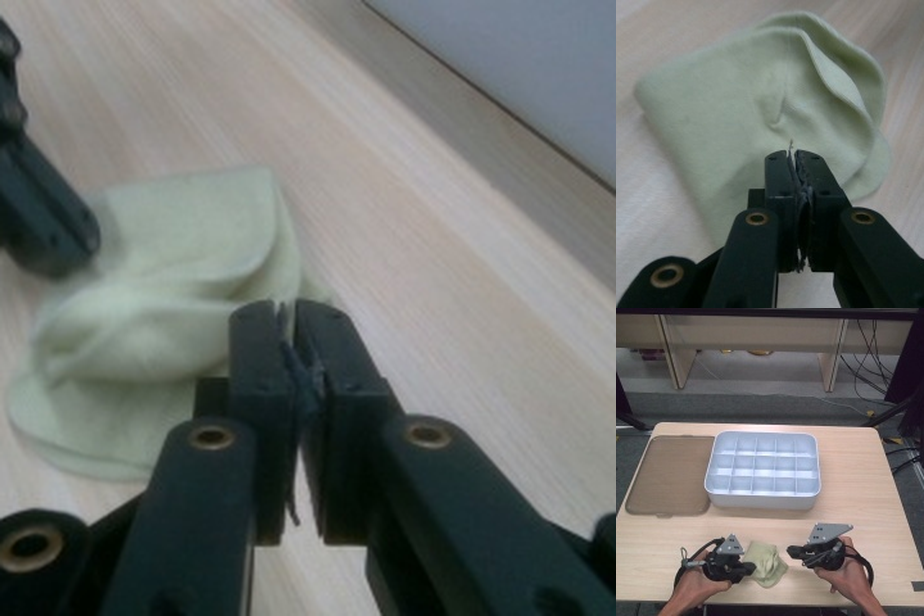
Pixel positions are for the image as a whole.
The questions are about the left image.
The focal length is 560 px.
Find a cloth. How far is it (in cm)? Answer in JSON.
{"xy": [191, 281], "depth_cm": 15.6}
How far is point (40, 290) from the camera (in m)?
0.195
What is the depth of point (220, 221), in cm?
17.7
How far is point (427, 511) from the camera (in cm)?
5.2
